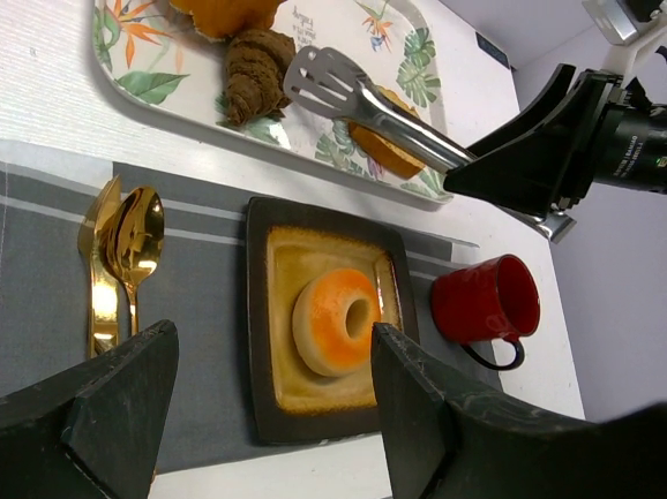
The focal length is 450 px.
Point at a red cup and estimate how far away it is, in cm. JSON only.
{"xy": [486, 300], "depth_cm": 46.3}
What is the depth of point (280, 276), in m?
0.39
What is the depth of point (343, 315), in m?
0.37
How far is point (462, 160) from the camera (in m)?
0.37
